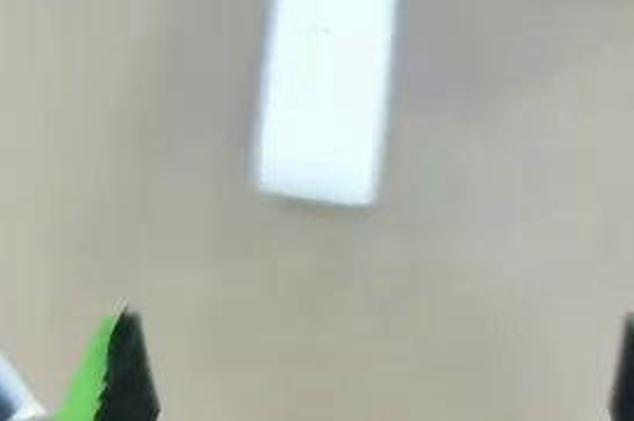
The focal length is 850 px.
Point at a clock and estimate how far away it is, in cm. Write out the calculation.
Location: (328, 40)
Opposite edges: (265, 39), (393, 50)
Size in the image = √((393 − 265)² + (50 − 39)²) = 128 px
Real size ≈ 5.2 cm
Depth = focal length × real size ÷ size in the image = 850 × 5.2 ÷ 128 = 34.5 cm
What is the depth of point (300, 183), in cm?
33.8
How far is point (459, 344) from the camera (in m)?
0.40
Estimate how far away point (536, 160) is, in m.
0.41
